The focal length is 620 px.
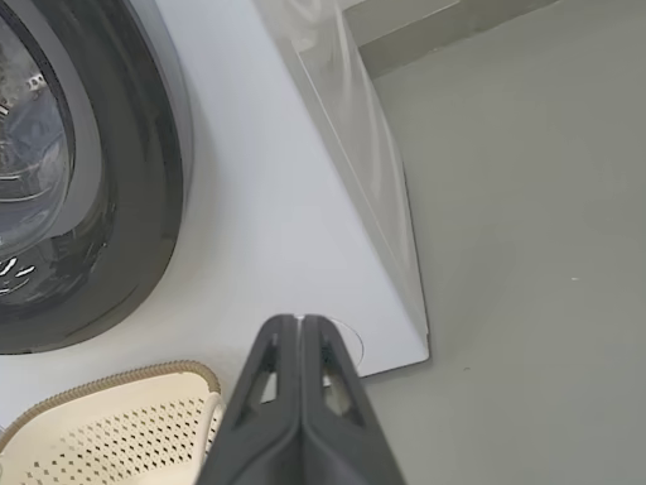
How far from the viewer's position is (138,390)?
614 mm

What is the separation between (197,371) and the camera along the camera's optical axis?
0.579 meters

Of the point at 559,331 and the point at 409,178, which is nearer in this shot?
the point at 559,331

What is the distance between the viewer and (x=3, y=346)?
55.6 centimetres

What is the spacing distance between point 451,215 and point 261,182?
0.370 metres

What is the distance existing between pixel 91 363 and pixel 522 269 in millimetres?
456

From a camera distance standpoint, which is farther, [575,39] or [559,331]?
[575,39]

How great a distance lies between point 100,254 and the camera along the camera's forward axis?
1.534 ft

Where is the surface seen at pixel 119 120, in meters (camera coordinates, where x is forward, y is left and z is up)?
(0.397, 0.133, 0.079)

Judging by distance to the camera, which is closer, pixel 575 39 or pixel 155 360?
pixel 155 360

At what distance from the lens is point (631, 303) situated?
1.898ft

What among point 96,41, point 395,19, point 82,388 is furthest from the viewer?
point 395,19

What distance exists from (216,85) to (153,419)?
37.1cm

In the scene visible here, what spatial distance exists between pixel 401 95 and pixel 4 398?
2.587 feet

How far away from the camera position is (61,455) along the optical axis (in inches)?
25.57

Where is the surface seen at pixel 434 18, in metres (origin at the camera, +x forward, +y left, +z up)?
(1.117, -0.199, 0.400)

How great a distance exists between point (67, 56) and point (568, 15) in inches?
36.90

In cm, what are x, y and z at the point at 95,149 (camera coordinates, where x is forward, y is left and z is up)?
(41.9, 15.7, 6.4)

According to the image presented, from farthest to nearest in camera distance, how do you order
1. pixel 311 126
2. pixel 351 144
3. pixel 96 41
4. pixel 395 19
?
pixel 395 19, pixel 351 144, pixel 311 126, pixel 96 41

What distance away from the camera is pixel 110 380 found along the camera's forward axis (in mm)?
618

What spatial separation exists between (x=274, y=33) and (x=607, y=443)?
15.55 inches

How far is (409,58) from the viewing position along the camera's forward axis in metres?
1.159

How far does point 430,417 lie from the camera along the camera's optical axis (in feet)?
1.903
